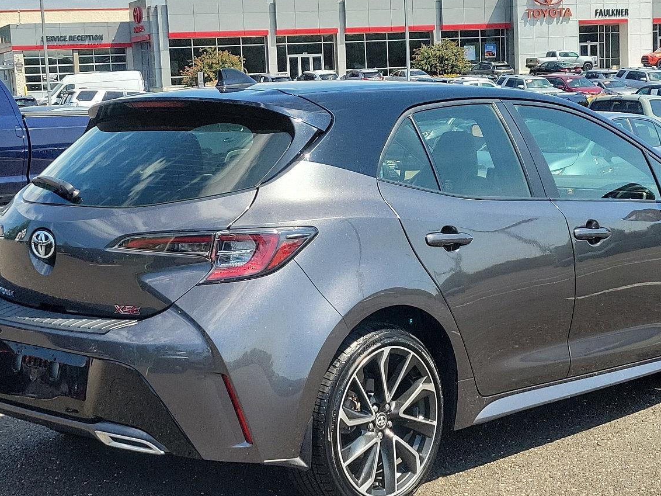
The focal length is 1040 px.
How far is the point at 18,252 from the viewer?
4.02 m

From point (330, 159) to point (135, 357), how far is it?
104cm

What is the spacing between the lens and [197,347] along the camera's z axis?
3.46 metres

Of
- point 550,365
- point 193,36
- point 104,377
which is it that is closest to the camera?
point 104,377

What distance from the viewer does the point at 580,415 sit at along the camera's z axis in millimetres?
5236

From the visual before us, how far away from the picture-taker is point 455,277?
159 inches

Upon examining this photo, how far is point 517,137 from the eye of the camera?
4.60 m

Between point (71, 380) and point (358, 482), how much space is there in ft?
3.60

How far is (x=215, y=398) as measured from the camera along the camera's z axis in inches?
137

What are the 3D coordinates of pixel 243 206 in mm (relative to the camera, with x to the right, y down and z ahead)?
(-301, -144, 3647)

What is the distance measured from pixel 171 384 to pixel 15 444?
1720 millimetres

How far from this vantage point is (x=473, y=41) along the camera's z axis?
7877cm

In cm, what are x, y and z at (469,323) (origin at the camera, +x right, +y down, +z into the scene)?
(55, 30, 412)

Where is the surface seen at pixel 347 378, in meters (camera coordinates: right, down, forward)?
(0.06, 0.47, 3.71)

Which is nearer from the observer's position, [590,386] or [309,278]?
[309,278]

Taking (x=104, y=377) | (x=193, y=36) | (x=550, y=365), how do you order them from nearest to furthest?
(x=104, y=377) < (x=550, y=365) < (x=193, y=36)

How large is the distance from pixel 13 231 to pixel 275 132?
1094 millimetres

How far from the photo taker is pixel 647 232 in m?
4.92

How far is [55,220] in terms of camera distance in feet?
12.8

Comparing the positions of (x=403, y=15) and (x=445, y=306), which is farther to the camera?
(x=403, y=15)

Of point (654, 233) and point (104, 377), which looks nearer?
point (104, 377)

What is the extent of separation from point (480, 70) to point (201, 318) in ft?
211

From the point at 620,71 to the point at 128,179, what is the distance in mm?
54680
